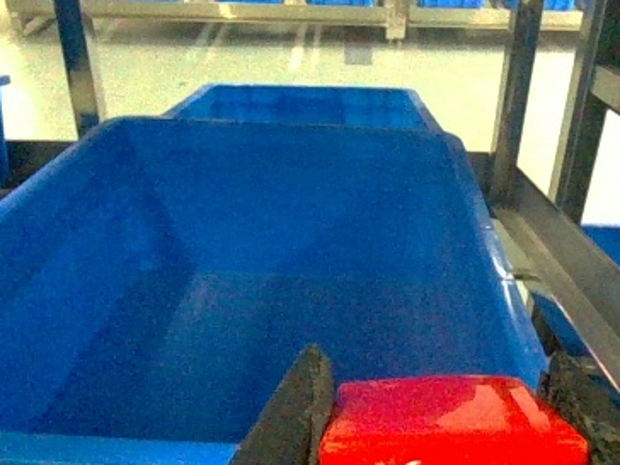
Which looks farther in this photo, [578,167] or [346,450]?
[578,167]

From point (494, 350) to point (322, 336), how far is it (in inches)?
10.41

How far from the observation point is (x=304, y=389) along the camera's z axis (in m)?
0.09

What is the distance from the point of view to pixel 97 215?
1.948 feet

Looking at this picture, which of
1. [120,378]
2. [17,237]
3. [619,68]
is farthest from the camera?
[619,68]

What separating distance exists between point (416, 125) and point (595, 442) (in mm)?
848

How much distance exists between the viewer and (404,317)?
63.3 cm

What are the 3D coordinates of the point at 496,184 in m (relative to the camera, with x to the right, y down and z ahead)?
(0.291, -0.074, 1.053)

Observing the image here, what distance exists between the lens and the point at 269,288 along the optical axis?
68.3 cm

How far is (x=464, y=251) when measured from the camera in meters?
0.49

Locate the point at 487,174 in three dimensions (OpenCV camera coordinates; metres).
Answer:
(0.282, -0.092, 1.071)

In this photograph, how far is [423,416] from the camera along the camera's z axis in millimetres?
80

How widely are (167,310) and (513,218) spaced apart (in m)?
0.56

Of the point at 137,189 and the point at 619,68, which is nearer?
the point at 137,189

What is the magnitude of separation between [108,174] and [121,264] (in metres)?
0.09

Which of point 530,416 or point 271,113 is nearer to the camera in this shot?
point 530,416

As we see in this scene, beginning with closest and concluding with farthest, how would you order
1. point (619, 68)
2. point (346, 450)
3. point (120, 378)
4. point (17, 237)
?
1. point (346, 450)
2. point (17, 237)
3. point (120, 378)
4. point (619, 68)

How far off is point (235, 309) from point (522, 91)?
1.994ft

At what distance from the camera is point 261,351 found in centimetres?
59.7

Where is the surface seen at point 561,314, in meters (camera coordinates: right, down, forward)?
(0.286, 0.094, 0.763)

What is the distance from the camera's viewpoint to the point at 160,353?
0.59m

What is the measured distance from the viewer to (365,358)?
58.5cm

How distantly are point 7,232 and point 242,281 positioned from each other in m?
0.28
